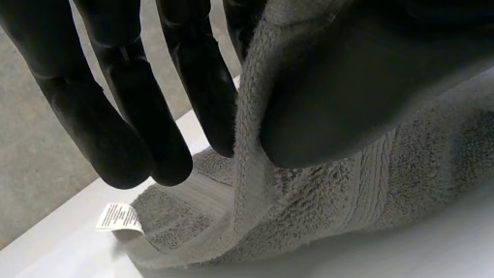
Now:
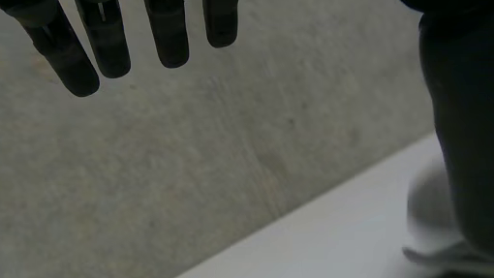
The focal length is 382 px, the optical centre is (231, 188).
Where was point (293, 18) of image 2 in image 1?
out of view
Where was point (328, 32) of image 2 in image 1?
out of view
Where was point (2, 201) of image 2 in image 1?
out of view
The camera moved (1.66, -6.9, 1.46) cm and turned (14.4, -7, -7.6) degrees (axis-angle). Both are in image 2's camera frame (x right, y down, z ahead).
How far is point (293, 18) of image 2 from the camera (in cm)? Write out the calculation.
In image 1: out of view, so can't triangulate
Depth ≈ 69.1 cm
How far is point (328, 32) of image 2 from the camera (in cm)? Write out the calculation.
In image 1: out of view, so can't triangulate
Depth ≈ 71.3 cm
